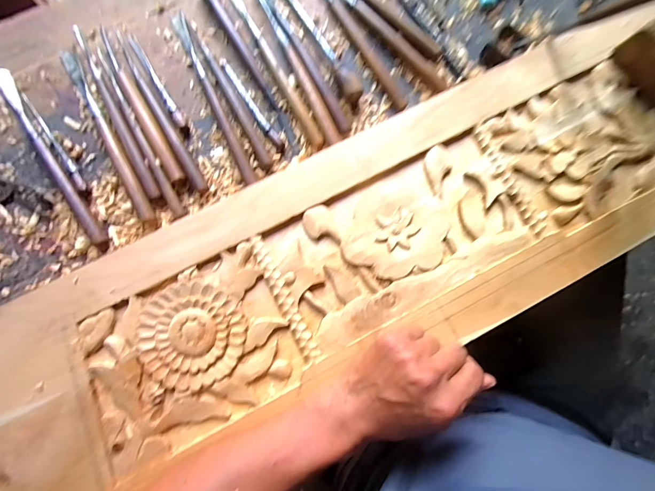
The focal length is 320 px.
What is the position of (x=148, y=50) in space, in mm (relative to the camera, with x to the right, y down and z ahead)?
(-232, -254, 421)

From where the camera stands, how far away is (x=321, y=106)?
41.0 centimetres

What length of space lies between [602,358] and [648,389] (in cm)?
64.8

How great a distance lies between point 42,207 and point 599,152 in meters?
0.672

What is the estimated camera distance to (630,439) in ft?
2.810

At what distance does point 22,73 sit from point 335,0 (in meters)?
0.416

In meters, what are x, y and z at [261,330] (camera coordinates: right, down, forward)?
(-0.069, 0.088, 0.337)

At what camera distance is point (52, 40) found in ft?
1.383

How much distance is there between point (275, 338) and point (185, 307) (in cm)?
9.9

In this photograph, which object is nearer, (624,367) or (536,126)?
(536,126)

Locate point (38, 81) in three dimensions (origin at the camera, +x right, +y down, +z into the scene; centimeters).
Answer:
(-37.0, -21.0, 41.4)

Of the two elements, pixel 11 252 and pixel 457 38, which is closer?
pixel 11 252

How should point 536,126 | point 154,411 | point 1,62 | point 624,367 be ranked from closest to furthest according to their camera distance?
point 154,411, point 536,126, point 1,62, point 624,367

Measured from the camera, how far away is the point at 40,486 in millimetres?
309

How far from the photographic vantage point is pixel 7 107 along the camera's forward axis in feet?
1.349

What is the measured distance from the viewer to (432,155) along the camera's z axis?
36.8cm

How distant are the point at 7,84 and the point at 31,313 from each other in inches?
11.88

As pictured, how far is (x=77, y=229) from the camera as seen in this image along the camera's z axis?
1.321 feet

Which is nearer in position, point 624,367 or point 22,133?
point 22,133

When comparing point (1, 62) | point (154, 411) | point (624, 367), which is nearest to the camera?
point (154, 411)

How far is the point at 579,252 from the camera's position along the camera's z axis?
1.169 ft

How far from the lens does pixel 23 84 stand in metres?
0.413

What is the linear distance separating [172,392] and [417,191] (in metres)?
0.335
